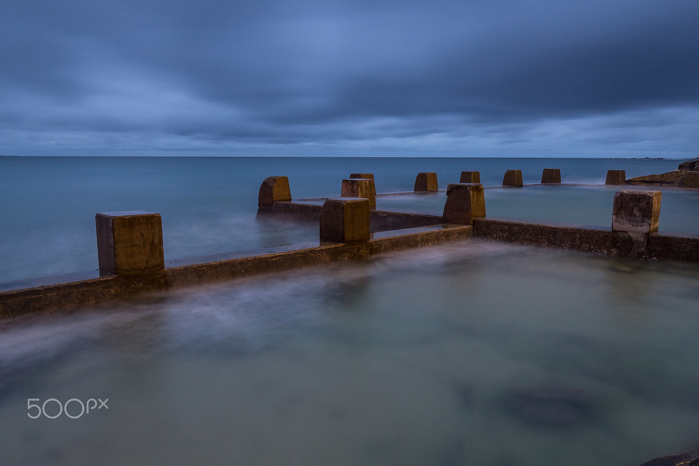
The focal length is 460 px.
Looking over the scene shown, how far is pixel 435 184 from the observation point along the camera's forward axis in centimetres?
2238

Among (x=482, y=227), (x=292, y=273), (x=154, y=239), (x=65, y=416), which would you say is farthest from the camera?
(x=482, y=227)

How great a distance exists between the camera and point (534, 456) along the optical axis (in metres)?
2.51

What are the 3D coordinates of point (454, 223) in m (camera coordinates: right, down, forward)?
(2.08, -0.19, 9.11)

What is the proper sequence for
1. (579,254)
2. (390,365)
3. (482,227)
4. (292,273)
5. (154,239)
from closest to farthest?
(390,365) < (154,239) < (292,273) < (579,254) < (482,227)

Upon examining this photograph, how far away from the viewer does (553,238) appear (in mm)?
7988

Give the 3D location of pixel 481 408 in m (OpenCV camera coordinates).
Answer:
(0.85, 1.12, 2.95)

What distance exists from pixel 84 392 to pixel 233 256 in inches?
112

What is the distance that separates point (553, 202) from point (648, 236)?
40.0ft

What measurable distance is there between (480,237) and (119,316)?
259 inches

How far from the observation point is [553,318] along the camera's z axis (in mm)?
4516

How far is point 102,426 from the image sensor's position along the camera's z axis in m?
2.72

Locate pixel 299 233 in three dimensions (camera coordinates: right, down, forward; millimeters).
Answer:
(-1254, 22, 11648)

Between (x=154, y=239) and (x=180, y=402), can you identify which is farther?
(x=154, y=239)

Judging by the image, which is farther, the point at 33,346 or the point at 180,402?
the point at 33,346

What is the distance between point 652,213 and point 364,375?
5.76 m

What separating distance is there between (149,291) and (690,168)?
1198 inches

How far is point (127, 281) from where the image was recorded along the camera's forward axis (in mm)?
4859

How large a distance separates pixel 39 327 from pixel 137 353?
115cm

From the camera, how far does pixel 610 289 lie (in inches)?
216

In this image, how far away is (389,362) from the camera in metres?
3.55

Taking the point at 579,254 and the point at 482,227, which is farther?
the point at 482,227

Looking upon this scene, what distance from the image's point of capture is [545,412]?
2.88 metres
